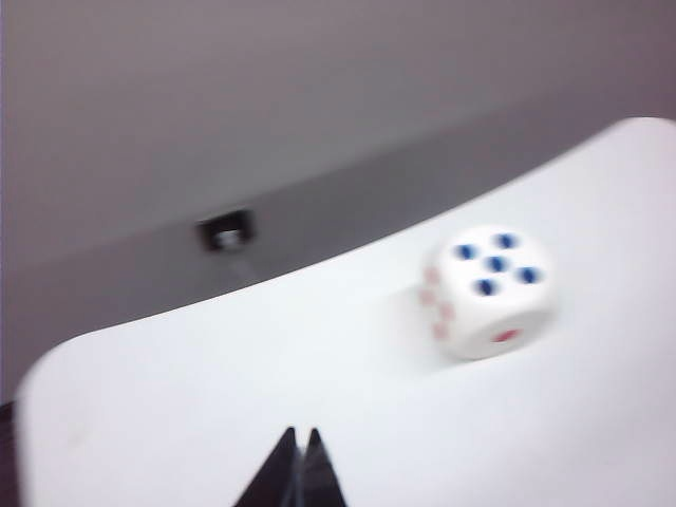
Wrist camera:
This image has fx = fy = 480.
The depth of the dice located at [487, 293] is 14 in.
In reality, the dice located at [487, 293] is 4 in wide.
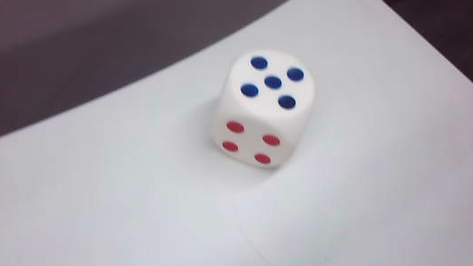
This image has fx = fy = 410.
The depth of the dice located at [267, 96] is 14 in.
